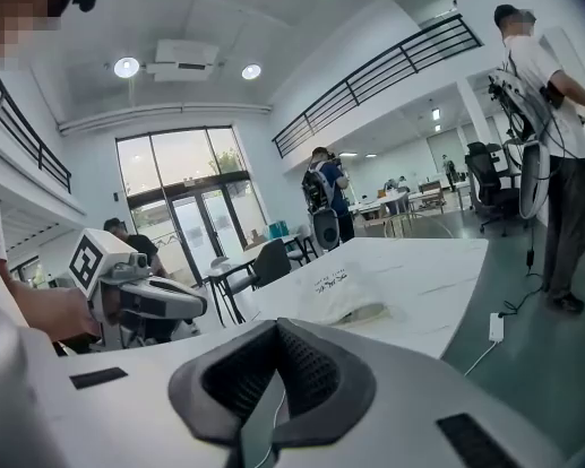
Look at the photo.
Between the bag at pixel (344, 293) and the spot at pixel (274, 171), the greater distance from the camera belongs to the spot at pixel (274, 171).
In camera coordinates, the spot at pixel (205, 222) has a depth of 4.29 m.
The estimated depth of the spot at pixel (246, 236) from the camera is 5.02 m.
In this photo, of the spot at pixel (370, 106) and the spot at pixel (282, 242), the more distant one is the spot at pixel (370, 106).
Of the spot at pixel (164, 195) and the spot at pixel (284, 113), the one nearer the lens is the spot at pixel (164, 195).
